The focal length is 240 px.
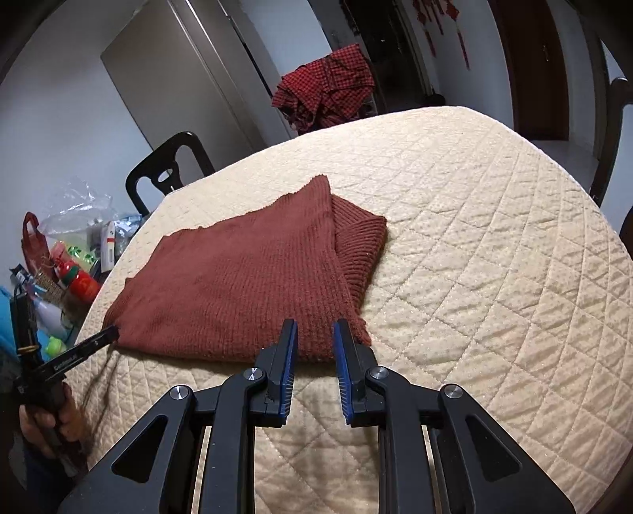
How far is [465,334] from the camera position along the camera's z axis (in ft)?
0.383

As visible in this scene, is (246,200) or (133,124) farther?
(133,124)

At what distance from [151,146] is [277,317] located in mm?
1422

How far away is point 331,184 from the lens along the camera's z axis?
0.967 feet

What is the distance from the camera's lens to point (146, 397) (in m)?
0.160

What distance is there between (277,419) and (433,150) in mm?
333

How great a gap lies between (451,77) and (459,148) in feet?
9.162

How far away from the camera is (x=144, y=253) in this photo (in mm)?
396

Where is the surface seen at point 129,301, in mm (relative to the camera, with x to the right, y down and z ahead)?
(-257, 53, 265)

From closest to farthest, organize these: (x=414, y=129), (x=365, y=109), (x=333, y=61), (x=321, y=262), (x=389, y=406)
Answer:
(x=389, y=406), (x=321, y=262), (x=414, y=129), (x=333, y=61), (x=365, y=109)

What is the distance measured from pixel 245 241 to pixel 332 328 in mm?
148

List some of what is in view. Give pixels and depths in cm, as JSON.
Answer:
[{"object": "quilted cover", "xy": [495, 237], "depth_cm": 14.9}]

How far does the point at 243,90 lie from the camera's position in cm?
91.8

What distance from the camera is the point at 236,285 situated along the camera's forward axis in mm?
192

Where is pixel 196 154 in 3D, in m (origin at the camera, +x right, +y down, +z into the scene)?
(-0.424, -0.402, 0.749)

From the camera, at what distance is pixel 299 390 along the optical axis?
135 millimetres

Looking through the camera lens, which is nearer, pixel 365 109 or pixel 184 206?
pixel 184 206

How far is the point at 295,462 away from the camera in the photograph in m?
0.102
